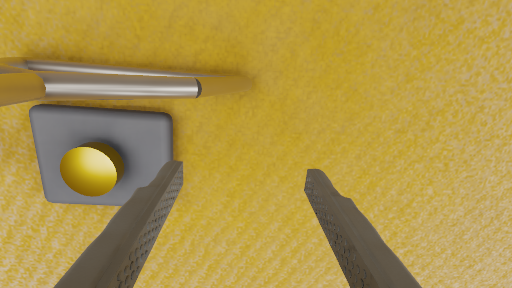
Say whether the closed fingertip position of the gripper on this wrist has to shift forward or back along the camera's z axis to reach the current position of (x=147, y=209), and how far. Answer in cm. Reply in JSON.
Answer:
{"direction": "back", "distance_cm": 5.9}

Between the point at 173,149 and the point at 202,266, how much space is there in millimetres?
183

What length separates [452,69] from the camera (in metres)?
0.296

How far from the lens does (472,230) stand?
1.217ft

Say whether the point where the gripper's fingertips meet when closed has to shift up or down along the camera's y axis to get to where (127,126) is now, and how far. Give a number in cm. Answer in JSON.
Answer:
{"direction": "up", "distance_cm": 4.1}

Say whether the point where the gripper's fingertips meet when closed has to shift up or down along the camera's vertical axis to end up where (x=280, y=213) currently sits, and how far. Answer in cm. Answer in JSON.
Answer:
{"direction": "down", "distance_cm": 7.4}

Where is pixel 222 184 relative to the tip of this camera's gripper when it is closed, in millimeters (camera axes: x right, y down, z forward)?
(-37, 31, 160)

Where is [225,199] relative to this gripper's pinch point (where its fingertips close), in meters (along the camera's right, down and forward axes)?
(-0.034, 0.053, 0.167)

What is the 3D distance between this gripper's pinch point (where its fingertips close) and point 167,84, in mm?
82

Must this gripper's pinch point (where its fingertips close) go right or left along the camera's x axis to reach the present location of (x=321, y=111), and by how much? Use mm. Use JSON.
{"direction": "right", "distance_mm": 87}

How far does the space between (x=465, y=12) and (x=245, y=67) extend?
25.2cm

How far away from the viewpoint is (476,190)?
13.78 inches

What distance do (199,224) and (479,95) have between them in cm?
39.3

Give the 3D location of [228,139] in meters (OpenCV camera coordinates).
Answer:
(-0.034, -0.006, 0.308)

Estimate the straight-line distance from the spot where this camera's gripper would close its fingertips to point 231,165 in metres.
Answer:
0.154

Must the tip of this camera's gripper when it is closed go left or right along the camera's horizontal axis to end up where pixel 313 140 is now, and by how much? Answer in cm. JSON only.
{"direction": "right", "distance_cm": 7.9}

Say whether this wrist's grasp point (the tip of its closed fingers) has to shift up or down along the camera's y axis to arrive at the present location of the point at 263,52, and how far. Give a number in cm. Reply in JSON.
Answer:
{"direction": "up", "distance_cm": 12.4}

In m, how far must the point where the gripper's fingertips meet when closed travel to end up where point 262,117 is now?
0.146

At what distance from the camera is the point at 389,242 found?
370 millimetres

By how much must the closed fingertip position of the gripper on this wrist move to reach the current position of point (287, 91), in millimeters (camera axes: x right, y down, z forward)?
(44, -83, 127)
